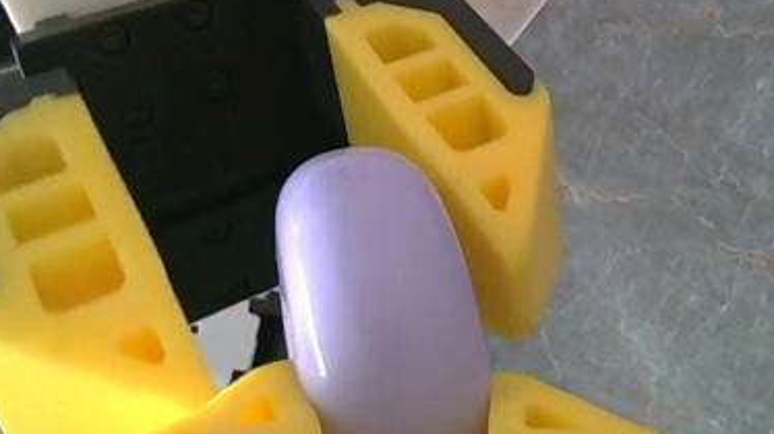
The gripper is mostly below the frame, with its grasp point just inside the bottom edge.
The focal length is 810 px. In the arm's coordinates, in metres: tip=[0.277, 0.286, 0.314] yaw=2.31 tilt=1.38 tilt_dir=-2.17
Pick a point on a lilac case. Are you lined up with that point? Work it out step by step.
Lilac case: pixel (377, 304)
Spot straight below the gripper: (417, 417)
Gap right in the picture: about 0.013 m (measured in the arm's xy plane; from this camera angle, the point appears left of the landing spot)
Gap up in the picture: about 0.001 m
Picture right, in the arm's axes = (cos(yaw), sin(yaw)) = (cos(2.31), sin(2.31)) = (-0.674, 0.739)
Picture up, in the arm's axes = (-sin(yaw), cos(yaw)) = (-0.739, -0.674)
Move = gap right * picture right + gap up * picture up = 0.013 * (-0.674, 0.739) + 0.001 * (-0.739, -0.674) = (-0.010, 0.009) m
Target = tip + move = (0.277, 0.286) + (-0.010, 0.009) = (0.267, 0.295) m
Distance to move = sqrt((-0.010)^2 + 0.009^2) = 0.013 m
Lined up (within 0.02 m)? 0.013 < 0.02, so yes
